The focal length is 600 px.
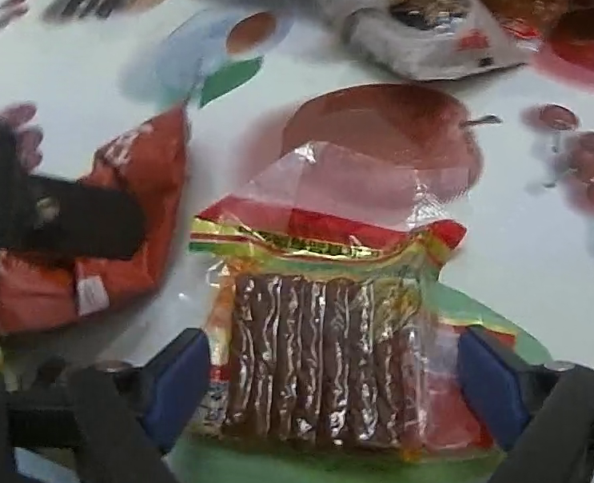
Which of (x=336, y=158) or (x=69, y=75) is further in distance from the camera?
(x=69, y=75)

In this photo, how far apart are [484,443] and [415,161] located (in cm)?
12.7

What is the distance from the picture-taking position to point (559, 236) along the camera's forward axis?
0.634 feet

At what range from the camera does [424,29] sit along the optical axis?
0.256 metres

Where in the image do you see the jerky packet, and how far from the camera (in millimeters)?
(324, 345), 141 millimeters

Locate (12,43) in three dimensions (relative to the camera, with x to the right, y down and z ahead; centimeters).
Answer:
(-18.9, -12.6, 34.4)

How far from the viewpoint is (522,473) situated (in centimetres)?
6.4

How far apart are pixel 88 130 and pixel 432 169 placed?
0.517 feet

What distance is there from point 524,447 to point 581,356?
107mm

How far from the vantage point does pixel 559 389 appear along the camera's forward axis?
84mm

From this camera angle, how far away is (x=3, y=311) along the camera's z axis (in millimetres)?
160

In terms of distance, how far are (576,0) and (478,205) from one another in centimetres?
17.0

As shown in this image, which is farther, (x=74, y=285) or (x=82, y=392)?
(x=74, y=285)

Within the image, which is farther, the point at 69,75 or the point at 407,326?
the point at 69,75

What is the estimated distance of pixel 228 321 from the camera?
0.487 feet

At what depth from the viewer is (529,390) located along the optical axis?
0.095 metres

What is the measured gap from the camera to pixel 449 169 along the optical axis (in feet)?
0.727

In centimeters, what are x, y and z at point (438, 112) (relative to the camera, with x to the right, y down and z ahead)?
(6.1, -5.5, 24.6)
